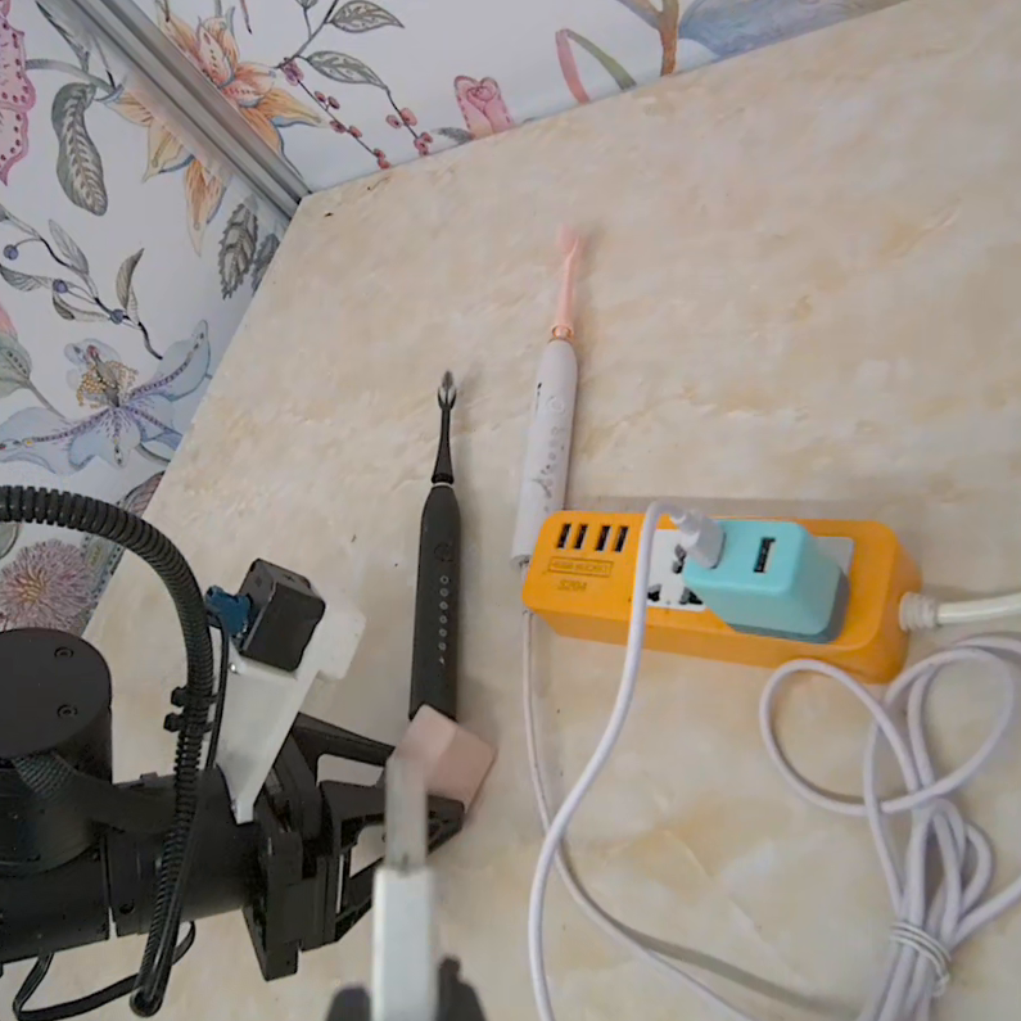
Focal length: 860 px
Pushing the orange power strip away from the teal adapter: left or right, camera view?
left
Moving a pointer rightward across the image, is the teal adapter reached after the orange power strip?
yes
